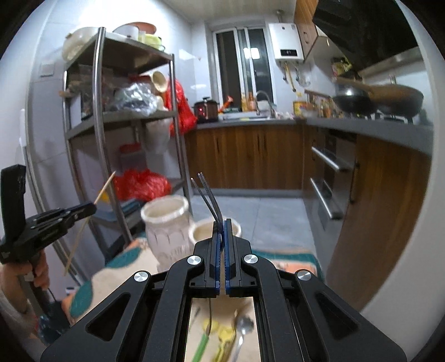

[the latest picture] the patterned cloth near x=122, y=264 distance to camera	32.6 cm
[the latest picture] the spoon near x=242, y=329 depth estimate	18.4 cm
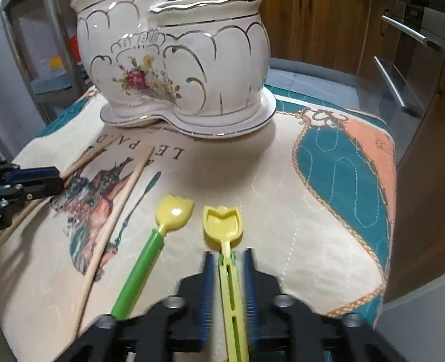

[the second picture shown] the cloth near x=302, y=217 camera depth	14.0 cm
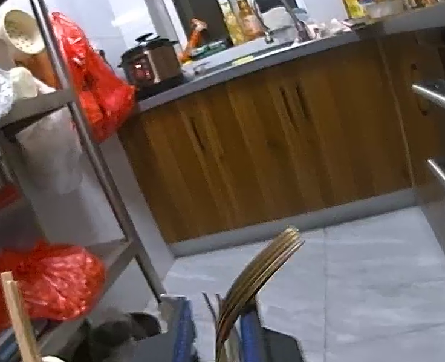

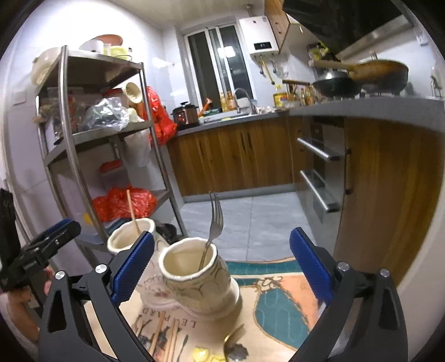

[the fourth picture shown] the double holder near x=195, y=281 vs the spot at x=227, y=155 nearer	The double holder near x=195, y=281
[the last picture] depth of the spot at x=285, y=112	128.9 cm
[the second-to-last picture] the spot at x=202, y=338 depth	119.8 cm
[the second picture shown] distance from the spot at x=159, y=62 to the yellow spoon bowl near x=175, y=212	10.4 cm
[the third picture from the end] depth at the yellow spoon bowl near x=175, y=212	14.8 cm
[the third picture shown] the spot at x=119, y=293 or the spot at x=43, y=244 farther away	The spot at x=119, y=293
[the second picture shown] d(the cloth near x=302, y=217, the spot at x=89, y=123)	26.1 cm
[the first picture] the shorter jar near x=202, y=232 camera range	27.5 cm
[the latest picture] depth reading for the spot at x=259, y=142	151.3 cm
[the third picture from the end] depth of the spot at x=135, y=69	15.4 cm
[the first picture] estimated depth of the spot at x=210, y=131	165.8 cm
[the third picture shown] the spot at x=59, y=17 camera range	131.5 cm
